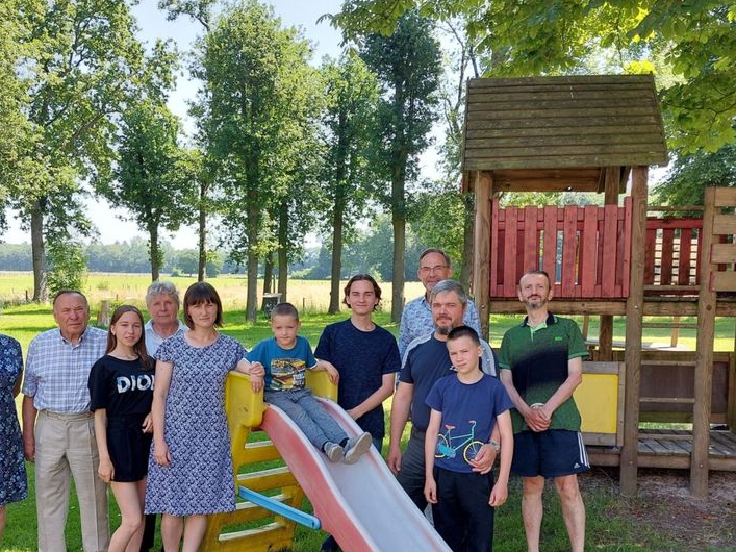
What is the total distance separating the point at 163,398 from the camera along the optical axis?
4.38 meters

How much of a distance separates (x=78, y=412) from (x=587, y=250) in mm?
5122

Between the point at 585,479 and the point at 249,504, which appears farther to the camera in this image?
the point at 585,479

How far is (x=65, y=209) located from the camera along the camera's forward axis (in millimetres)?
34177

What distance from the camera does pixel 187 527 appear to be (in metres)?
4.67

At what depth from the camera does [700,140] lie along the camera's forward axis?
9.52 m

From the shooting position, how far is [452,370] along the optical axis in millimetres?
4526

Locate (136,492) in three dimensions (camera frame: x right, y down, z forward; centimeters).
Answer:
(-161, 150, 458)

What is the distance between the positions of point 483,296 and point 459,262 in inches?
907

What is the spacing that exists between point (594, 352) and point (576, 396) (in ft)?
6.83

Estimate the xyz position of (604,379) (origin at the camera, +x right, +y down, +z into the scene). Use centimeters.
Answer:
(241, 107, 719)

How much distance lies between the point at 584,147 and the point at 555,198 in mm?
28901

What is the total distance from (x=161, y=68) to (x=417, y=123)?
11550 millimetres

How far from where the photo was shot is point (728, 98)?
28.7 feet

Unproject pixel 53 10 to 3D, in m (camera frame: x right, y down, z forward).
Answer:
(-13.46, -11.35, 28.19)

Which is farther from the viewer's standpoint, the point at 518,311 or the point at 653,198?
the point at 653,198

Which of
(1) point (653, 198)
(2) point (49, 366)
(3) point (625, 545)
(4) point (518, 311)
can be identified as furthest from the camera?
(1) point (653, 198)

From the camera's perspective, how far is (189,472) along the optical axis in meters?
4.46

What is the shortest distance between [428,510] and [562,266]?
3.16 metres

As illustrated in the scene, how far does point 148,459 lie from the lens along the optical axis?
4564 mm

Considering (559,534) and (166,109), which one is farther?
(166,109)

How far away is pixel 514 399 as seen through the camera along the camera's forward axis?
4862mm

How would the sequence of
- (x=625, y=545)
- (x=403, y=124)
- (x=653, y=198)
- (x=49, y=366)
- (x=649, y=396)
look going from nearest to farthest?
(x=49, y=366), (x=625, y=545), (x=649, y=396), (x=403, y=124), (x=653, y=198)
